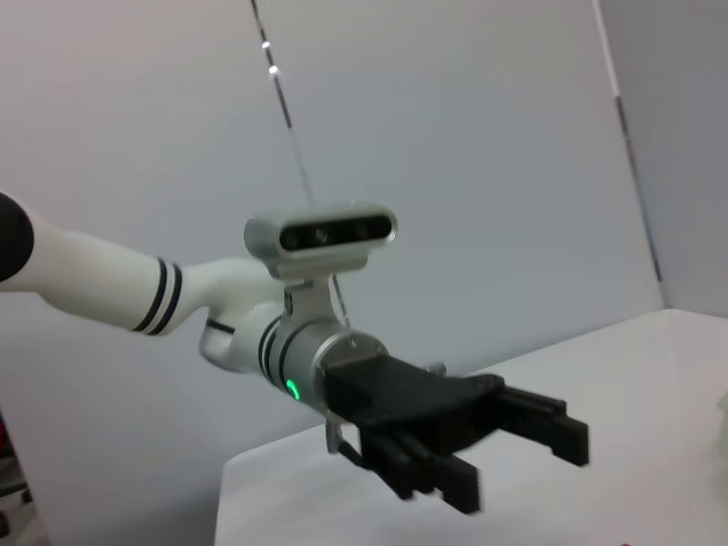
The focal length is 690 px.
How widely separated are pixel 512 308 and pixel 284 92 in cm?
39.6

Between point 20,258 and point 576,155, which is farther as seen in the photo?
point 576,155

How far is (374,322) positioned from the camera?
0.884m

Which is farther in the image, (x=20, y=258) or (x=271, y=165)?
(x=271, y=165)

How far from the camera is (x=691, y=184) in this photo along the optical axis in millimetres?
794

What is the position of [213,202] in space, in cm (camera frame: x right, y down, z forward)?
(-18.1, -8.6, 83.9)

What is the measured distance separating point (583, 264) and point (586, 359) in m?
0.149

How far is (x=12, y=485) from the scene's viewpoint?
3.154 metres

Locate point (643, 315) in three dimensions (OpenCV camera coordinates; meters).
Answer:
(0.366, 0.056, 0.910)

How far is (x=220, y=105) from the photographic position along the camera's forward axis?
829mm

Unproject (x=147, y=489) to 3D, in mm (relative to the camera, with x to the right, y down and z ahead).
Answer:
(-264, 264, 855)

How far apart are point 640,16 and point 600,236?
266mm

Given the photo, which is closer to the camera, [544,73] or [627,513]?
[627,513]

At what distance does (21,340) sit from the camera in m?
0.821

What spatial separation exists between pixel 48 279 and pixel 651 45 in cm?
67.6

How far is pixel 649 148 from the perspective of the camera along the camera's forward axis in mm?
847

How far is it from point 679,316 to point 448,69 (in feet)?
1.377

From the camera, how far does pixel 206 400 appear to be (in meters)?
0.855

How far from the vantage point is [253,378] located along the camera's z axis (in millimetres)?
863

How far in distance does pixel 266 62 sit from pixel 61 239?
0.436m

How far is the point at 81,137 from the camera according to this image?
0.812m
